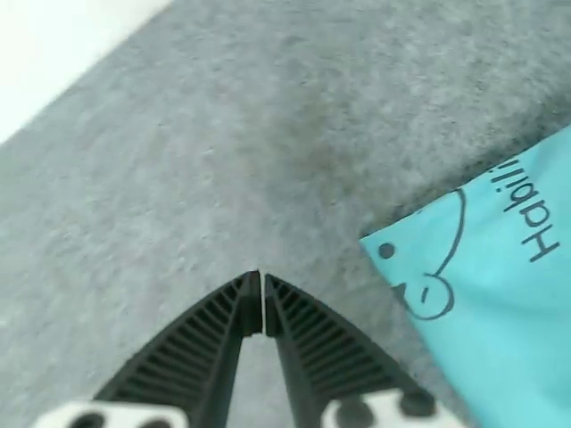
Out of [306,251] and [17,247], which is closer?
[306,251]

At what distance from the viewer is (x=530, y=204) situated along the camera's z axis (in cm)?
22.4

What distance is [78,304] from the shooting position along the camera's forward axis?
0.280 metres

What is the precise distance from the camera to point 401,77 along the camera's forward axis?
0.274m

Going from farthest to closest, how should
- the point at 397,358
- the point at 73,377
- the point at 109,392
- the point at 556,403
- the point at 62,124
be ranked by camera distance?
the point at 62,124 → the point at 73,377 → the point at 397,358 → the point at 556,403 → the point at 109,392

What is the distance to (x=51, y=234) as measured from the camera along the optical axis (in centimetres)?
29.3

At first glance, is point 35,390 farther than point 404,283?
Yes

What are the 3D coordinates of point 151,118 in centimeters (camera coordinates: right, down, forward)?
(-9.8, -7.2, 29.8)

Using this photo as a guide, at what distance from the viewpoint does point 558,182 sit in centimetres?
22.2

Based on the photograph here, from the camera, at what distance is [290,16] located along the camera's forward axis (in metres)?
0.296

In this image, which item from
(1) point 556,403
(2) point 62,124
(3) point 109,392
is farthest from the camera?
(2) point 62,124

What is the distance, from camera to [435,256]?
0.230 meters

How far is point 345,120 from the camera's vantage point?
27.4 cm

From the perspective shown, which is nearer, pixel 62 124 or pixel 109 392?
pixel 109 392

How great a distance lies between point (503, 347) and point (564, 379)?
32 millimetres

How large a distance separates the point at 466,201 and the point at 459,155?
40 millimetres

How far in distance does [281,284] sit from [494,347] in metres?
0.151

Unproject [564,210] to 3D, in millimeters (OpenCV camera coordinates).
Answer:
(152, -2, 218)

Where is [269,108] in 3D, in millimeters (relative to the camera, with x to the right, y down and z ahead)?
(-10, -76, 285)

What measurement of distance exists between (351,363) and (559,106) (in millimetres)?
250

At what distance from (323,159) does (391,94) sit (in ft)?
0.208

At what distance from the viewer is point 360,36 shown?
0.284 m

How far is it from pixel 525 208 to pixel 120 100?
11.10 inches
